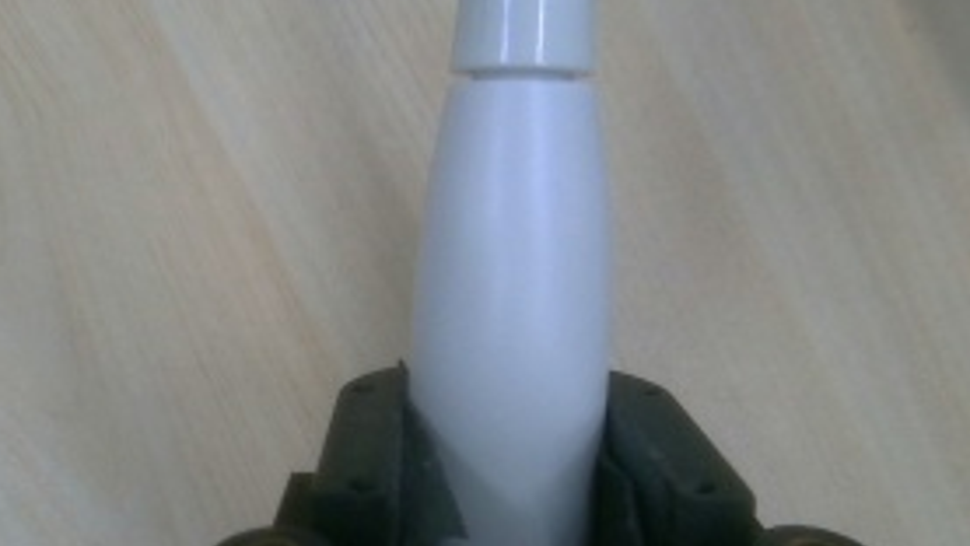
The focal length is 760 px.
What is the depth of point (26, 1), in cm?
14.4
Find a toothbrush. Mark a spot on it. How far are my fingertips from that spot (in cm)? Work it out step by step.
Where the fingertips would meet: at (486, 421), depth ≈ 11.2 cm
Toothbrush: at (506, 362), depth ≈ 8.3 cm
Forward = object depth - fingertip depth = 8.3 - 11.2 = -2.9 cm
Right of the fingertips ≈ 0.0 cm
Down from the fingertips ≈ -0.8 cm
Total distance = √(forward² + right² + down²) = √((-2.9)² + 0.0² + (-0.8)²) = 3.0 cm
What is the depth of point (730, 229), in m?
0.150
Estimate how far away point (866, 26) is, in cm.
15.1
